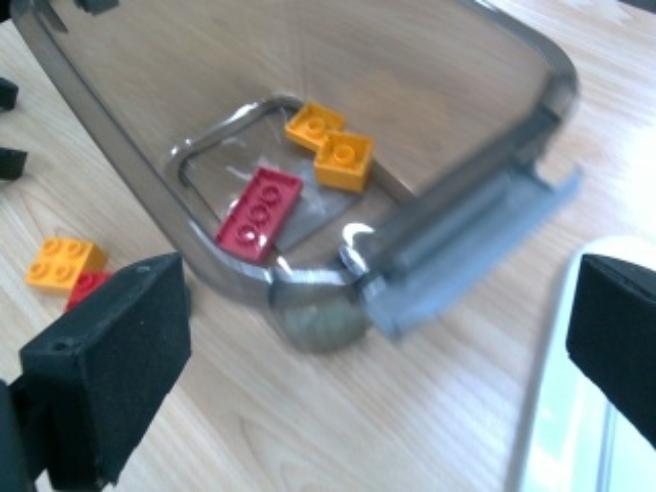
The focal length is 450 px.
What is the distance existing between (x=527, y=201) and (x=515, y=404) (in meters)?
0.122

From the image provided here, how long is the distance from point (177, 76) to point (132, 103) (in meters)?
0.036

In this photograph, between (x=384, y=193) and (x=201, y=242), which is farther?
(x=384, y=193)

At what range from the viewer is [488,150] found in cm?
15.1

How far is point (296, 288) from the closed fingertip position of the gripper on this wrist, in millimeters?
26

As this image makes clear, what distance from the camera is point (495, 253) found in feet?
0.458

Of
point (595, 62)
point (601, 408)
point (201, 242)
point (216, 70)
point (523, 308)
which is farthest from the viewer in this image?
point (595, 62)

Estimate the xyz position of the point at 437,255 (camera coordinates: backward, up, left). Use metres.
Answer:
(-0.152, -0.003, -0.038)

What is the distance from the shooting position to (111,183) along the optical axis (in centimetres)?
32.3

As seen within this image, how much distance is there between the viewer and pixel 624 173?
298mm

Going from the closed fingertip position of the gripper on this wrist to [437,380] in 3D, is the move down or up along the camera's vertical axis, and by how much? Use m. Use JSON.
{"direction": "down", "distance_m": 0.063}

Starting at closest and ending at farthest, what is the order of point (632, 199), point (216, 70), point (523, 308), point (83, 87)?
1. point (83, 87)
2. point (523, 308)
3. point (632, 199)
4. point (216, 70)

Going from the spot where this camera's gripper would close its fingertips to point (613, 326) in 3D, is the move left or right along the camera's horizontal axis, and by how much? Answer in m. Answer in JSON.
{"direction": "right", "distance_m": 0.042}

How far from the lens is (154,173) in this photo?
15.3cm

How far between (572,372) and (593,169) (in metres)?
0.152

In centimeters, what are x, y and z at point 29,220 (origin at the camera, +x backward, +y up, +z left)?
(-31.1, 1.8, 20.6)

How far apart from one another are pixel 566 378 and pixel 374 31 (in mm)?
216

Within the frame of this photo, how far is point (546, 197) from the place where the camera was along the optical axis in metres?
0.151

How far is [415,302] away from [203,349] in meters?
0.158

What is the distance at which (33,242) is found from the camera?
30.0 cm

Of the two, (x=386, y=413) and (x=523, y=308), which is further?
(x=523, y=308)

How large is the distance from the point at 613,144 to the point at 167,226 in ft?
1.033

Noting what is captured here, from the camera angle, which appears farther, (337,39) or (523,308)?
(337,39)

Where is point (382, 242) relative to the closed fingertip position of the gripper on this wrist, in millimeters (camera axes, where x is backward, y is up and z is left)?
(-22, 9, -4)

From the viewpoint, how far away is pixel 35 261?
266 millimetres

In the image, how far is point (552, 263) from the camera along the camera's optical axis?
266 mm

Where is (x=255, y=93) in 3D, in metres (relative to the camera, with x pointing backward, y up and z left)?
(-0.354, 0.121, 0.057)
